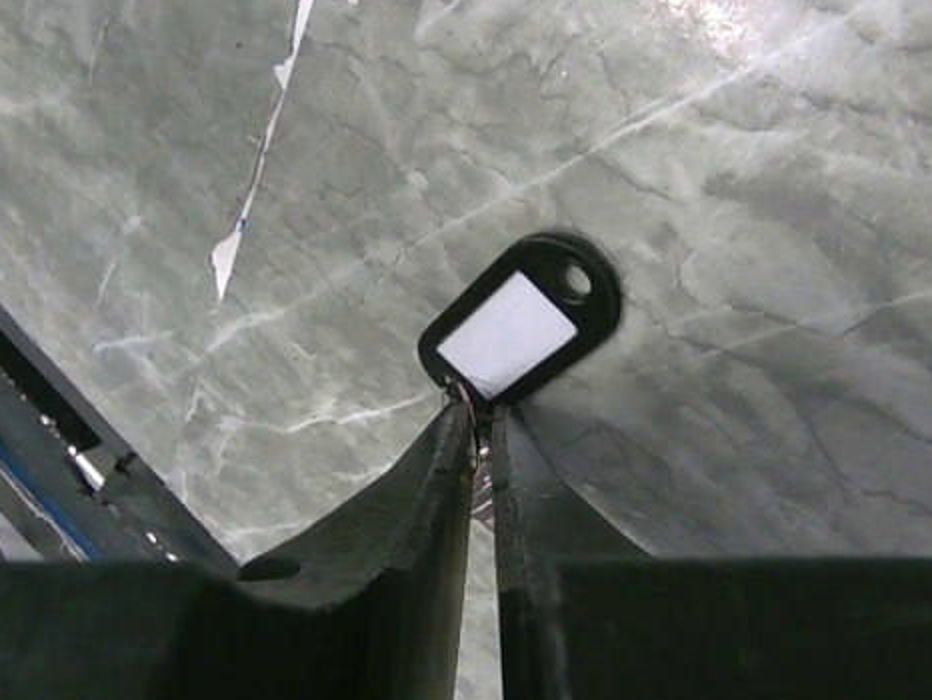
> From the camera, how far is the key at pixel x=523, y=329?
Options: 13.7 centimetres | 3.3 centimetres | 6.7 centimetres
13.7 centimetres
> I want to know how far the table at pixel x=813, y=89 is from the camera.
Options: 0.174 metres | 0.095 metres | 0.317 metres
0.095 metres
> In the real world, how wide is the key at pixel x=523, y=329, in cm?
2.2 centimetres
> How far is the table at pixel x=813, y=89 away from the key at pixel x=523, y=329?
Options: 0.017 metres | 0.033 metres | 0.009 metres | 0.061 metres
0.061 metres
